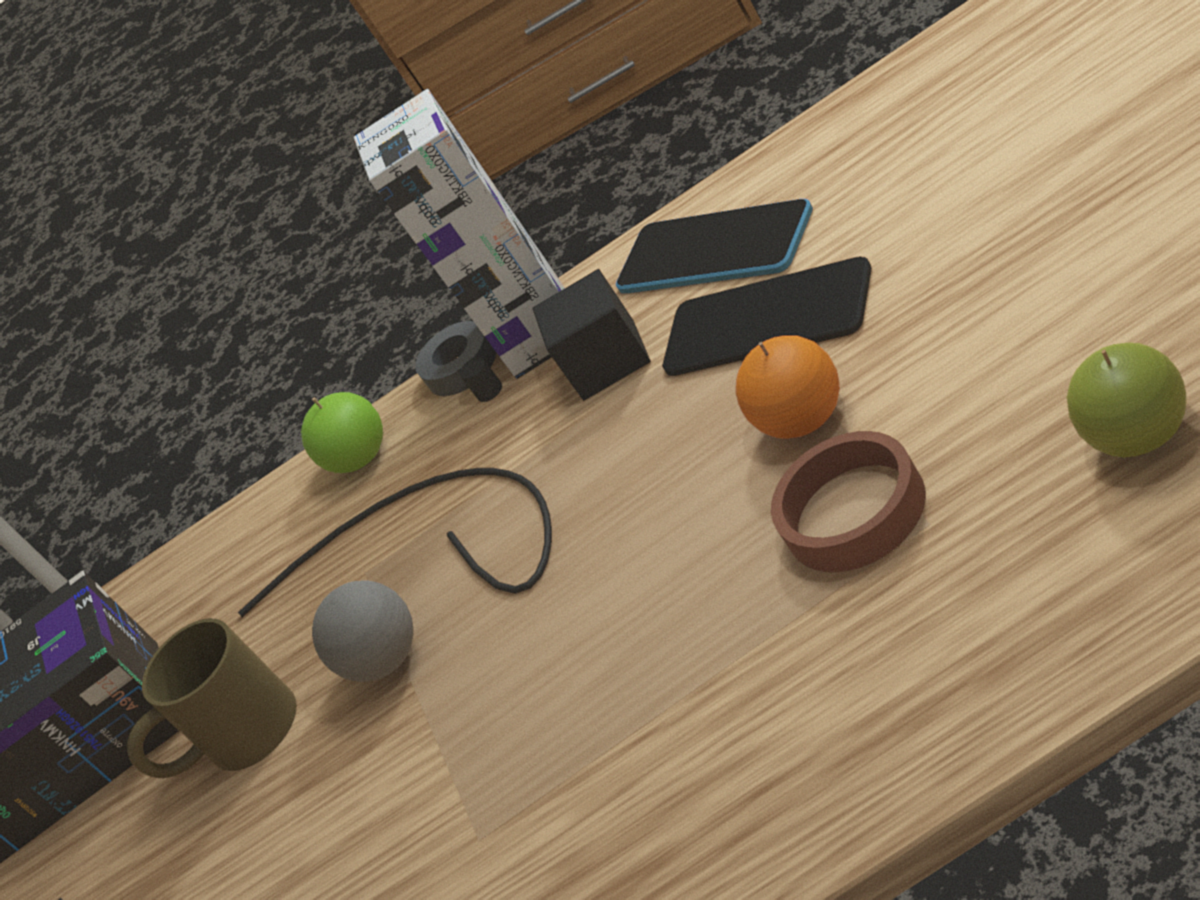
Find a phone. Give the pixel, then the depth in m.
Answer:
(715, 246), 1.431 m

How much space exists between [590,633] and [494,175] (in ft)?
7.39

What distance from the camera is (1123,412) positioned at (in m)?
1.06

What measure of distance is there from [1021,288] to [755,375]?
183 millimetres

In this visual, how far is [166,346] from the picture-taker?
3.57m

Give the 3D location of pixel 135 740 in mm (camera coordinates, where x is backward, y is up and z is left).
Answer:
(-1276, -191, 305)

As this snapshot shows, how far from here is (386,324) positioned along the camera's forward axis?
3241 millimetres

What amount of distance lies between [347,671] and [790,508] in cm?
30.9

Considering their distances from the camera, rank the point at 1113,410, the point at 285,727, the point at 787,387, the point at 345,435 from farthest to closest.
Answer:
the point at 345,435
the point at 285,727
the point at 787,387
the point at 1113,410

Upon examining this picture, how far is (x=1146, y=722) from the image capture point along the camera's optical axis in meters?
1.00

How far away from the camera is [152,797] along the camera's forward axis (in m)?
1.33

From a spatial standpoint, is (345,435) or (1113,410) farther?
(345,435)

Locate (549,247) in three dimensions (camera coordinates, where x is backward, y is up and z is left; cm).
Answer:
(-315.4, 32.9, 8.2)

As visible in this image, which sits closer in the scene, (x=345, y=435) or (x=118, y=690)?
(x=118, y=690)

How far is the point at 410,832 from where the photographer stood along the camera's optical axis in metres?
1.18

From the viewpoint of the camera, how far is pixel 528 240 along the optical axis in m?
1.44

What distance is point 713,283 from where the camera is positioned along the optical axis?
1.42 metres

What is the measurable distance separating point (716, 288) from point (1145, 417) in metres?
0.42
